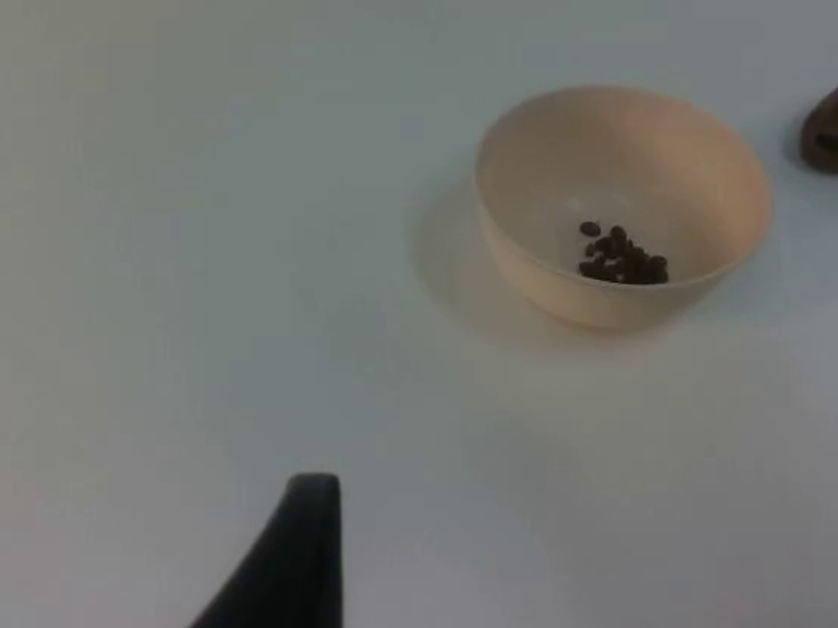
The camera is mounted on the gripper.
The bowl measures 6 inches across.
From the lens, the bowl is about 21 inches away.
